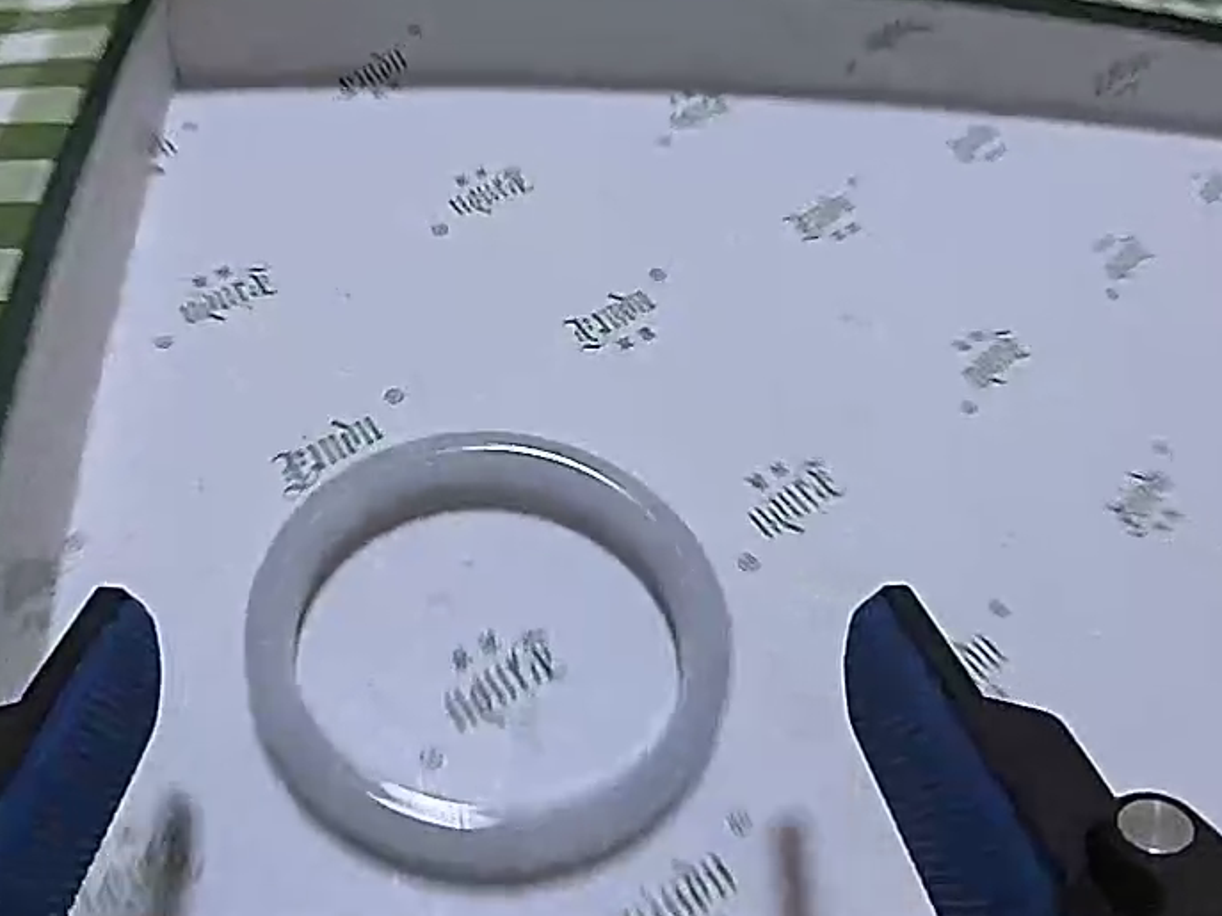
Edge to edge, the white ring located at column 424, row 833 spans 7 cm.
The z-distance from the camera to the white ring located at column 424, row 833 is 13 cm.
